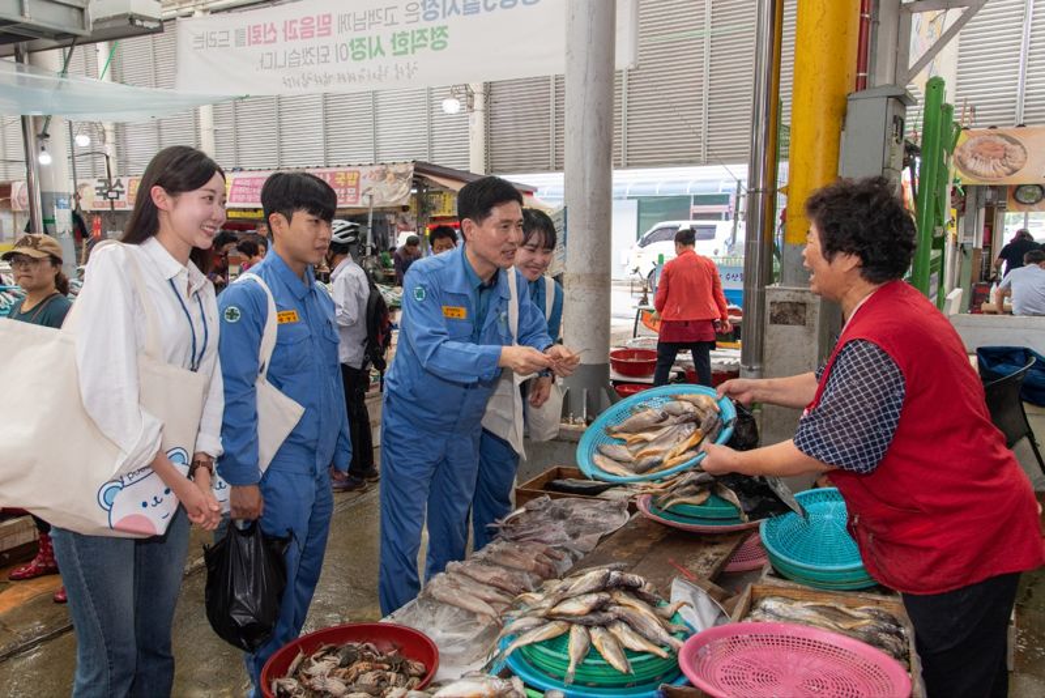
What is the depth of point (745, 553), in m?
3.913
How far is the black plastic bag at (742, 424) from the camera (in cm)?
332.4
